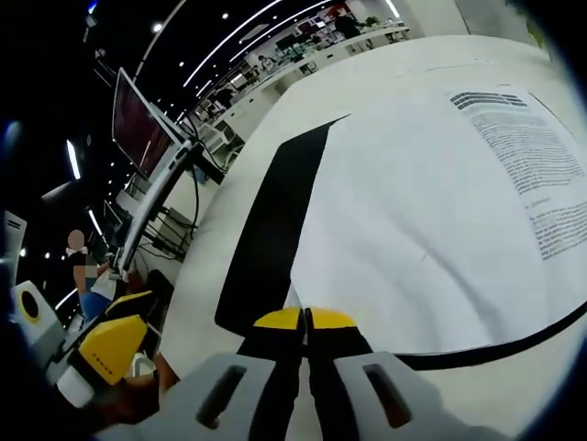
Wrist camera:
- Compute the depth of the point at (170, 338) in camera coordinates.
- about 8.9 inches
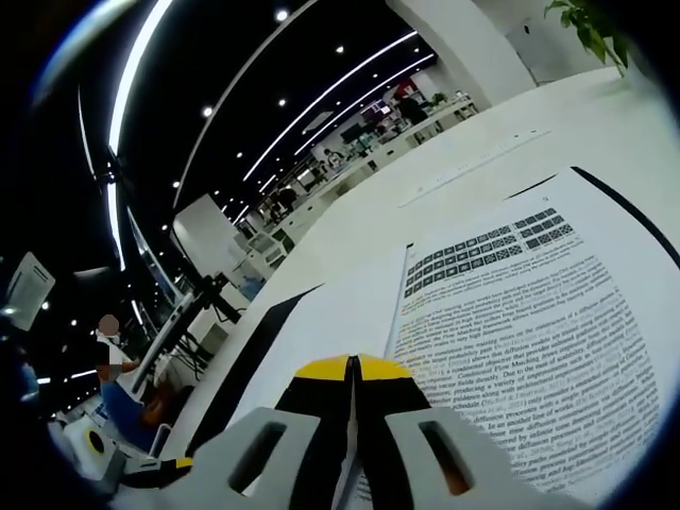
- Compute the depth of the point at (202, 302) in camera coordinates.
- about 17.2 inches
